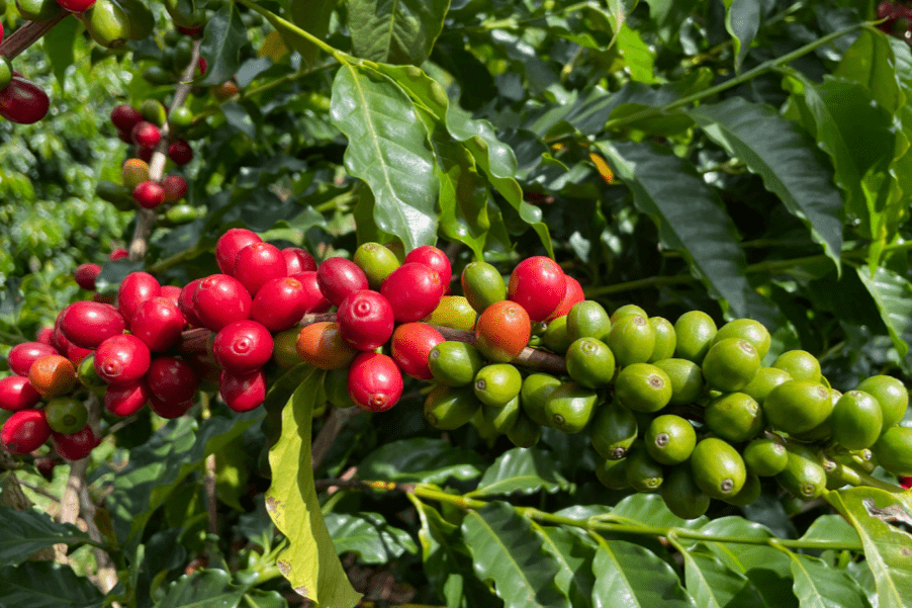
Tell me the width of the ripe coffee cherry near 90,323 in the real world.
1.1 cm

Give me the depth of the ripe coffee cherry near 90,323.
18.3 cm

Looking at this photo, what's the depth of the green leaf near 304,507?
16.7 cm

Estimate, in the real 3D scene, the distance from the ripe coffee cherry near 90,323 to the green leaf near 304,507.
6.8 cm

